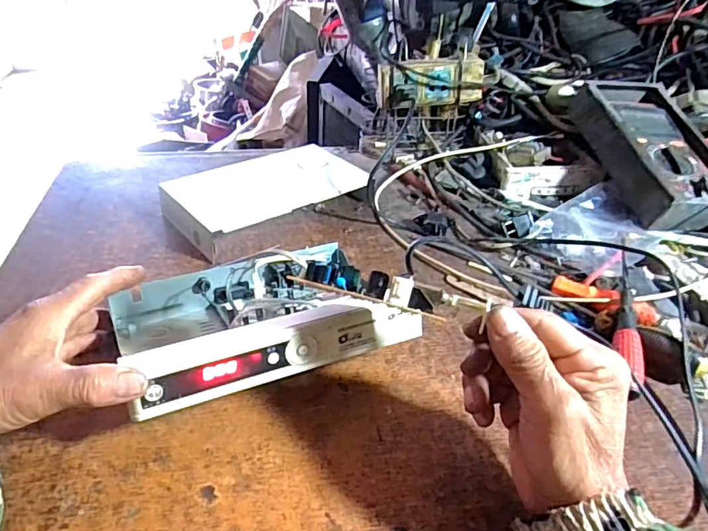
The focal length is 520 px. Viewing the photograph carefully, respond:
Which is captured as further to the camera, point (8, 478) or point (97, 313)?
point (97, 313)

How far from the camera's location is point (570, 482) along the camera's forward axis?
275 millimetres

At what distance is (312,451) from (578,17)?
0.92 m

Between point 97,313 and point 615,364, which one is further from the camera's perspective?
point 97,313

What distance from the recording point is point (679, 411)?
16.77 inches

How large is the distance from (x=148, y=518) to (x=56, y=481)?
0.07 m

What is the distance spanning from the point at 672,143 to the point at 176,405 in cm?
64.3

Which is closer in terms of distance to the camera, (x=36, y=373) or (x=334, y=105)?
(x=36, y=373)

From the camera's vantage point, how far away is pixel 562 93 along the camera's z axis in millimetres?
741

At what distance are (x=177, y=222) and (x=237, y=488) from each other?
33.0cm

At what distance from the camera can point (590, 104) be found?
67.4 centimetres

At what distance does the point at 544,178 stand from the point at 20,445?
2.067 feet

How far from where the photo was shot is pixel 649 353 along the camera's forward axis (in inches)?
18.02

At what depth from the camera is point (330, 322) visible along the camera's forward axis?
0.37 m

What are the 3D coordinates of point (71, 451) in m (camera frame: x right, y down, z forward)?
(-0.192, 0.126, 0.345)

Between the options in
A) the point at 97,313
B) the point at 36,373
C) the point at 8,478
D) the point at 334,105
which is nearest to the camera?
the point at 36,373

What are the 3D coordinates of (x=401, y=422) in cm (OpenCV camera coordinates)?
(3.5, 11.6, 39.1)

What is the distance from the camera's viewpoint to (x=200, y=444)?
36.0 cm

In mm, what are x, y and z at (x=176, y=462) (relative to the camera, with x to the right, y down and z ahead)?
(-120, 133, 346)

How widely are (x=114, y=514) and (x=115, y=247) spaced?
0.31m

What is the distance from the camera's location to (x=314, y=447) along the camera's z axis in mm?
366

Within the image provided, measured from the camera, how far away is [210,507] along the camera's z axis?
323 mm

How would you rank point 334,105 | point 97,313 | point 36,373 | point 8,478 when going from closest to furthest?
point 36,373 < point 8,478 < point 97,313 < point 334,105
